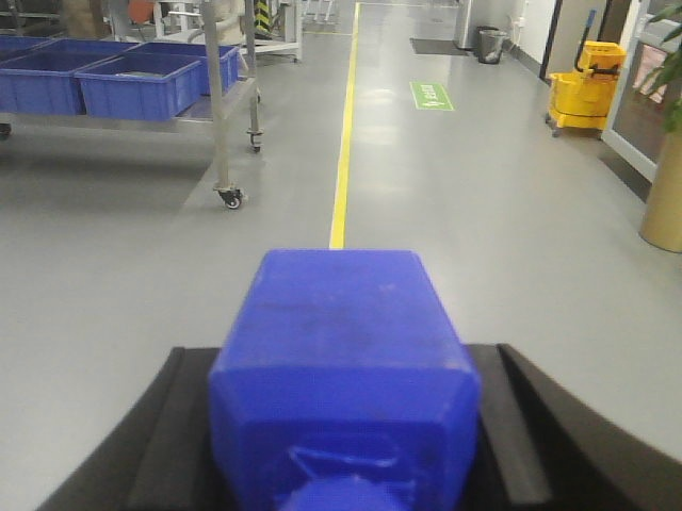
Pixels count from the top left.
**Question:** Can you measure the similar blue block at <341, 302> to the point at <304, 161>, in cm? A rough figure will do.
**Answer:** About 271cm, straight-line.

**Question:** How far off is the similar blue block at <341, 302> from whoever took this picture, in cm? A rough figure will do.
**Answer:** The similar blue block at <341, 302> sits about 10cm away.

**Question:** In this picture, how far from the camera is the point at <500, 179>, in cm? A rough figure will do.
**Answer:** The camera is 265cm from the point at <500, 179>.

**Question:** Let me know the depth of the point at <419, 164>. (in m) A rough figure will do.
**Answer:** 2.78m from the camera.

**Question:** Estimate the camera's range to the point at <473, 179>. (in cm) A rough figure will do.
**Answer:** Around 264cm.

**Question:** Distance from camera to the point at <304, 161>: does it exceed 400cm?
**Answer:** No

